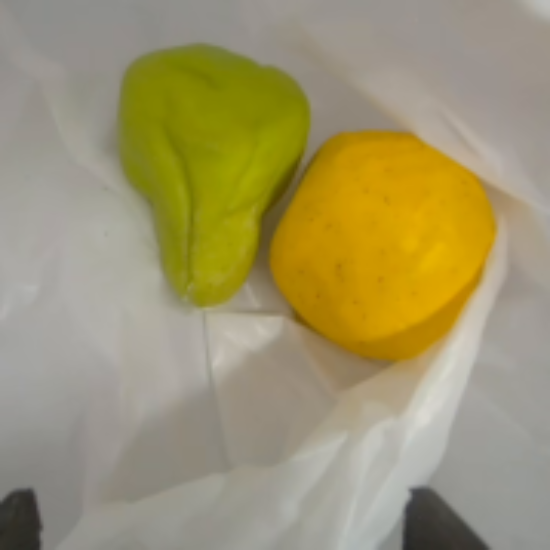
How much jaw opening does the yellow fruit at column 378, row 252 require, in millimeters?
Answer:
66 millimeters
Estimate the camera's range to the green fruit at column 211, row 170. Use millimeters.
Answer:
158 millimeters
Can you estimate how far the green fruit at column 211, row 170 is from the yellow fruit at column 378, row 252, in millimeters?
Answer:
59 millimeters
